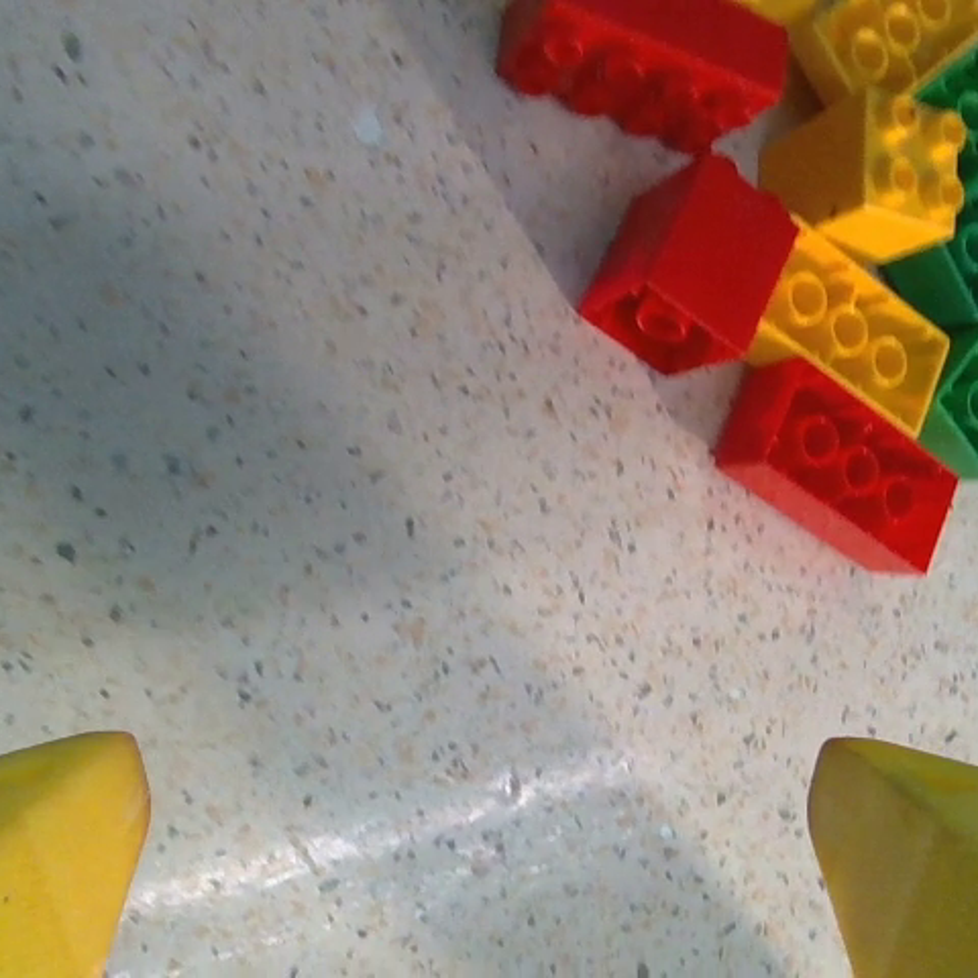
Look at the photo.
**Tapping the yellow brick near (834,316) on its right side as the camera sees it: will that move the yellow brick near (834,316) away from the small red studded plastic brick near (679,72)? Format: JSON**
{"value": "no"}

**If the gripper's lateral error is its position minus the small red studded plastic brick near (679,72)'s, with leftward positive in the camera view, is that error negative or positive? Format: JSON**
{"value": "positive"}

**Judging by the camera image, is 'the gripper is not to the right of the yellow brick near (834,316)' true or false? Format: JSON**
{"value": "true"}

